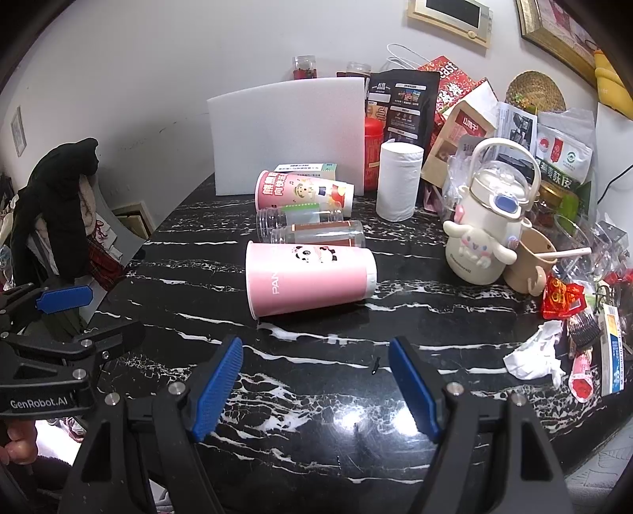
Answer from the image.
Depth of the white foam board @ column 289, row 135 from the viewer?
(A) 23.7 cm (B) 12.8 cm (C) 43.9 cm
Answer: C
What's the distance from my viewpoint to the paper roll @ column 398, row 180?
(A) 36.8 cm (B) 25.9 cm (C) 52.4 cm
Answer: A
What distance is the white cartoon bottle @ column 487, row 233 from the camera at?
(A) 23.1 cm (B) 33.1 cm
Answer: A
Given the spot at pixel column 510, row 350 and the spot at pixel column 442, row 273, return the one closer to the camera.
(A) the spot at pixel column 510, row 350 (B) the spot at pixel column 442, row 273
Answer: A
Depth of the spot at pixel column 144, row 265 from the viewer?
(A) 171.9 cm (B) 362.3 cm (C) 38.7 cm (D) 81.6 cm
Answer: C
